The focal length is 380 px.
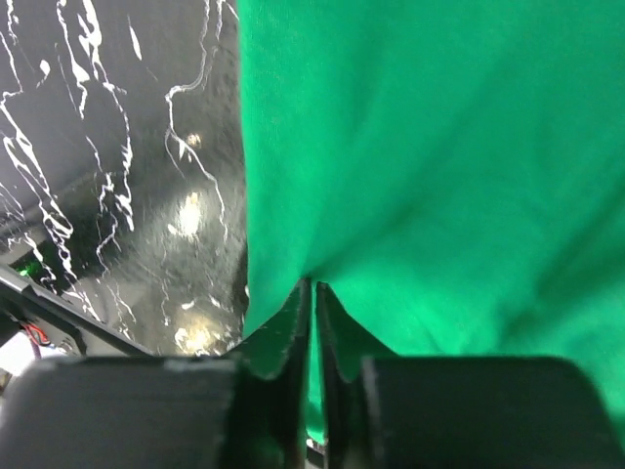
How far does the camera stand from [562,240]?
11.3cm

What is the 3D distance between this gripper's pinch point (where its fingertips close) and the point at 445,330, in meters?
0.058

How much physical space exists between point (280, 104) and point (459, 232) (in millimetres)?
72

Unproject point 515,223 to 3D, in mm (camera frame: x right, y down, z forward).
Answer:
(61, -5, 117)

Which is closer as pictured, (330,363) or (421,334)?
(330,363)

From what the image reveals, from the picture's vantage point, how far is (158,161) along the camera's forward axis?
175 mm

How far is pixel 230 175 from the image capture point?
161 millimetres

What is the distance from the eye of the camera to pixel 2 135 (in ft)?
0.706

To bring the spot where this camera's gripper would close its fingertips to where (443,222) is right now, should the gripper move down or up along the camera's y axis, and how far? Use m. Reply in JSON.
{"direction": "up", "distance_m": 0.025}

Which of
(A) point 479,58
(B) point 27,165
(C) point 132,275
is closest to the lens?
(A) point 479,58

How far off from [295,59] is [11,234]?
316 millimetres

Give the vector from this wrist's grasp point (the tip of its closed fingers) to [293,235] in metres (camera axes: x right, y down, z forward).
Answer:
(-0.007, -0.020, 0.002)

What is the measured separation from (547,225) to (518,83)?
0.043m

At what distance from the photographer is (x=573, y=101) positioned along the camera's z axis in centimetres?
9.2

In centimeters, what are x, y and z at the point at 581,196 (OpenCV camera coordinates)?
(7.3, -1.1, 10.4)

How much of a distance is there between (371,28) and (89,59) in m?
0.119

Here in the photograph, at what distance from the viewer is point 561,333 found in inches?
5.06

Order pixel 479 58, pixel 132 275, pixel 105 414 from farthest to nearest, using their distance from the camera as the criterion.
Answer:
pixel 132 275, pixel 479 58, pixel 105 414

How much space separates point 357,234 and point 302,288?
3.0 centimetres

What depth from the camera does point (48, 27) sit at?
0.150 metres

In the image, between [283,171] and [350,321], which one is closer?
[350,321]

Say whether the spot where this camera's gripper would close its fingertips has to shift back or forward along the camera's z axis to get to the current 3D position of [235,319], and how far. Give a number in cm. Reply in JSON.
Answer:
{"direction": "forward", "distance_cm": 9.4}

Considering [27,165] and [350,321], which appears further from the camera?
[27,165]

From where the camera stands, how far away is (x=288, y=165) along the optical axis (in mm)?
134

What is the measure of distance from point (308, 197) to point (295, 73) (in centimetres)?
4.3

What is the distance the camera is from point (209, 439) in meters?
0.030

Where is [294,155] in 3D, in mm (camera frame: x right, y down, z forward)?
(-8, -28, 131)
